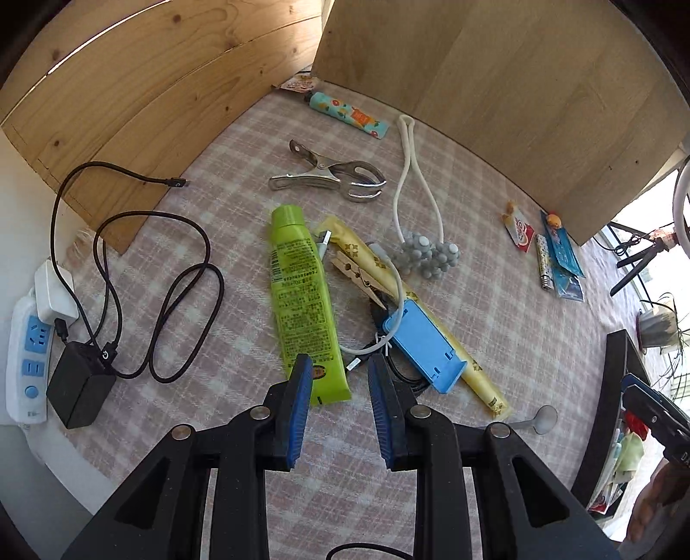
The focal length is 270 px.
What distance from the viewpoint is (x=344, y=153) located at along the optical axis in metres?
0.262

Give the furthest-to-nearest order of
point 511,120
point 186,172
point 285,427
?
1. point 511,120
2. point 186,172
3. point 285,427

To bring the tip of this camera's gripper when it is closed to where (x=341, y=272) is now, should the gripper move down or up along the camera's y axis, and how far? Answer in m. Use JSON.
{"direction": "up", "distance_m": 0.051}

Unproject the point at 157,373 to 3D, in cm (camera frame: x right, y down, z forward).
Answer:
(-14.4, 6.4, 16.5)

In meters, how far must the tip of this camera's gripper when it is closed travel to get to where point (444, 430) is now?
0.071

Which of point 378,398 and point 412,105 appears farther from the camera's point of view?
point 412,105

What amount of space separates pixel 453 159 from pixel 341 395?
0.320 meters

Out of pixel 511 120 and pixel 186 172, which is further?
pixel 511 120

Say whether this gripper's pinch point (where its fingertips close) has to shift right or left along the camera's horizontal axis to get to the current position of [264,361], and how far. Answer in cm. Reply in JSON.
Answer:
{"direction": "left", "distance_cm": 5.7}

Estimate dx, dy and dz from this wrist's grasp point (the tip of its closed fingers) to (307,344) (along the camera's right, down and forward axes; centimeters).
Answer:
(-2.4, 0.2, 5.3)

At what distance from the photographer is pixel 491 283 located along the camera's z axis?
0.826 feet

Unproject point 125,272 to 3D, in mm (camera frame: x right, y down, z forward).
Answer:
(-191, -18, 177)

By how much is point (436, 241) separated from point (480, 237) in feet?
0.217

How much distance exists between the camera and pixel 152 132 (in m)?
0.154

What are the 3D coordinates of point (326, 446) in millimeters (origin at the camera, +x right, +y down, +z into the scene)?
(-11, 118, 177)

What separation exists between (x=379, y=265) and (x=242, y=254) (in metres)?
0.113

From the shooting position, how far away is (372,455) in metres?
0.181

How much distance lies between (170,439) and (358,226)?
8.58 inches

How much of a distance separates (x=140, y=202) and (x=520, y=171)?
1.580 feet

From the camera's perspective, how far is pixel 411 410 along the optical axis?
0.078 m

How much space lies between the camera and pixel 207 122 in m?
0.210

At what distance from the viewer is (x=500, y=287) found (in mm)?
255

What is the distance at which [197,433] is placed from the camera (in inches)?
2.69

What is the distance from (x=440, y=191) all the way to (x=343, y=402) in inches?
9.69

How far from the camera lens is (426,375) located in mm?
190

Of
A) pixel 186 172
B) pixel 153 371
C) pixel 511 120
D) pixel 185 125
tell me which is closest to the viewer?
pixel 153 371

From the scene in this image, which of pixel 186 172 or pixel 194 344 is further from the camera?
pixel 186 172
